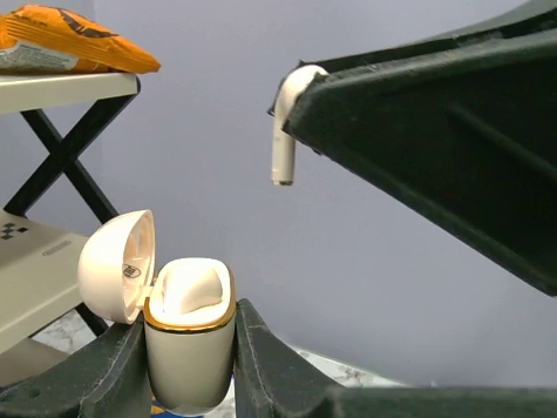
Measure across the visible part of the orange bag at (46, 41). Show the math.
Actual size: about 5.0 cm
Edges: (44, 70), (49, 7)
Apparent size = sqrt((49 - 44)^2 + (70 - 7)^2) = 63 px
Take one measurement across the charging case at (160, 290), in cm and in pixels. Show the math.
Actual size: about 5.1 cm
Edges: (109, 222), (229, 382)
Apparent size = sqrt((229 - 109)^2 + (382 - 222)^2) = 200 px
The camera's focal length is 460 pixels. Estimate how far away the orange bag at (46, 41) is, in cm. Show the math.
Depth = focal length * actual size / apparent size = 460 * 5.0 / 63 = 36.5 cm
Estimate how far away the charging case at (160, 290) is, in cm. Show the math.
Depth = focal length * actual size / apparent size = 460 * 5.1 / 200 = 11.7 cm
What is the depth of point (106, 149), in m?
0.869
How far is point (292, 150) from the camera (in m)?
0.122
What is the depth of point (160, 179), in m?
0.838
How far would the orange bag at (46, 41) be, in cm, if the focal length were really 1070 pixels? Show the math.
Depth = focal length * actual size / apparent size = 1070 * 5.0 / 63 = 84.9 cm
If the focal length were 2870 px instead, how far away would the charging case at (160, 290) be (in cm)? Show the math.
Depth = focal length * actual size / apparent size = 2870 * 5.1 / 200 = 73.2 cm
